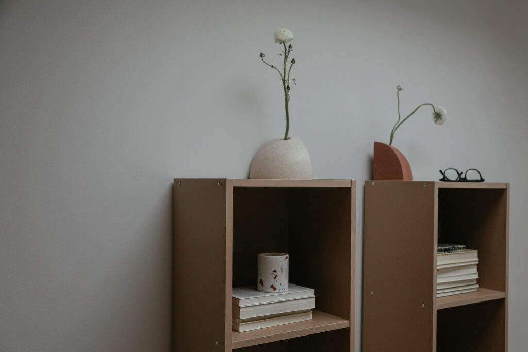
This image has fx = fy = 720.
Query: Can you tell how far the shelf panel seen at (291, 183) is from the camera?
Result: 162.7 cm
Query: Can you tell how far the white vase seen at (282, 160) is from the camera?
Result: 174.6 cm
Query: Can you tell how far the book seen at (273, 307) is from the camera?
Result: 165.6 cm
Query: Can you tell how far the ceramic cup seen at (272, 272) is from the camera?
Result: 168.5 cm
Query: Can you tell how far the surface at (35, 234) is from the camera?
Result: 159.4 cm
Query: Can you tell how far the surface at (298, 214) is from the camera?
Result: 189.0 cm
